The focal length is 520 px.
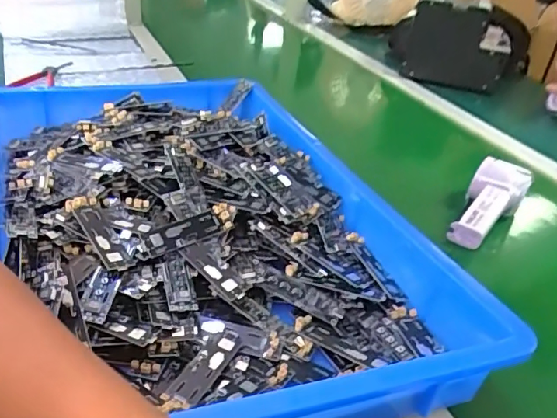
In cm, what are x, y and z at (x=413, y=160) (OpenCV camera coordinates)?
(34.1, -11.9, 143.9)

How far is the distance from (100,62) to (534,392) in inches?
53.99

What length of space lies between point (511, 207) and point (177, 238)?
0.438 metres

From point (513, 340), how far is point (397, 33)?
3.490 feet

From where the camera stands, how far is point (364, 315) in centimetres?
46.0

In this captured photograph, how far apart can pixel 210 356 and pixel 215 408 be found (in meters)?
0.105

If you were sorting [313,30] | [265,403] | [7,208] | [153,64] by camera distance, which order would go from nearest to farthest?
[265,403], [7,208], [153,64], [313,30]

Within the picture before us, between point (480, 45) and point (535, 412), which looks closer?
point (480, 45)

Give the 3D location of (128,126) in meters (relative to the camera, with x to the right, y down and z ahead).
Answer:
(-0.175, -0.095, 0.600)

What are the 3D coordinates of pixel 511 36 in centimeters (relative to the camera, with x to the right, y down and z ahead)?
(44.3, -32.8, 113.5)

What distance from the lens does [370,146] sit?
1.545 meters

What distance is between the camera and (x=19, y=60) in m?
1.099

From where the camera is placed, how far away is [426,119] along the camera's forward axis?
47.93 inches

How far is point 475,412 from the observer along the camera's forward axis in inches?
61.41

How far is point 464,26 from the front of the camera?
1072 millimetres

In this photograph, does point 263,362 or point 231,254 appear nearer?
point 263,362

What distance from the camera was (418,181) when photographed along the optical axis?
1.492 m

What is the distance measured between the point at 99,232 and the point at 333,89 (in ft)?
4.030

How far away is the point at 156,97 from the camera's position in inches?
27.19

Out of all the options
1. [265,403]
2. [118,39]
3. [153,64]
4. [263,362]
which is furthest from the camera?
[118,39]

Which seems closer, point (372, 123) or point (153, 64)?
point (153, 64)

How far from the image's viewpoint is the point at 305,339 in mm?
423

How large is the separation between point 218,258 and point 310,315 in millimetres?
93
